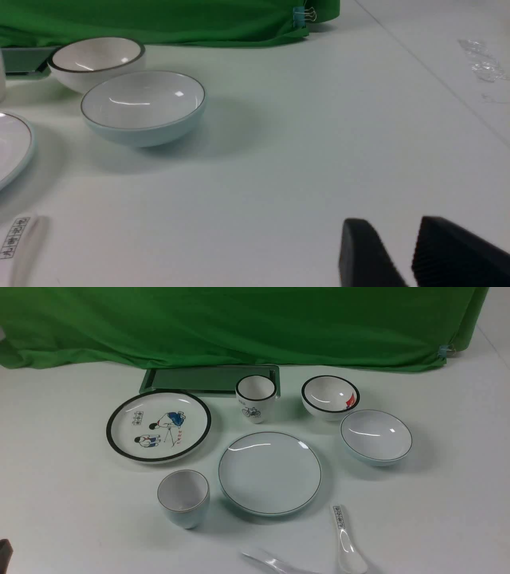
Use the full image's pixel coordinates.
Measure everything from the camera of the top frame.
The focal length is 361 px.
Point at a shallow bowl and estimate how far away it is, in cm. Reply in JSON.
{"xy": [144, 108], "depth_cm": 44.3}
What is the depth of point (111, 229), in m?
0.294
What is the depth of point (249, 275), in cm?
26.2
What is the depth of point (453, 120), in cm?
43.5
